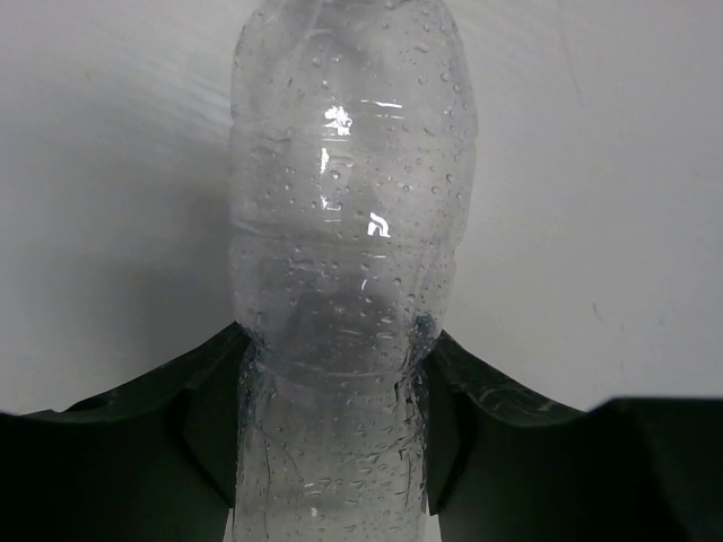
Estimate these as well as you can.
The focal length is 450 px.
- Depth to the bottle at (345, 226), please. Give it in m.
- Around 0.121m
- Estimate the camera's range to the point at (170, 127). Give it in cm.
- Around 13.8cm
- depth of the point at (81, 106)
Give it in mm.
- Around 132mm
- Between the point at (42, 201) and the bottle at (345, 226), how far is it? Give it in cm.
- Around 9.6cm
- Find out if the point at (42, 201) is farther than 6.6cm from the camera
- Yes
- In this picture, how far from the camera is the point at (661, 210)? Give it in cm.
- Around 18.2cm
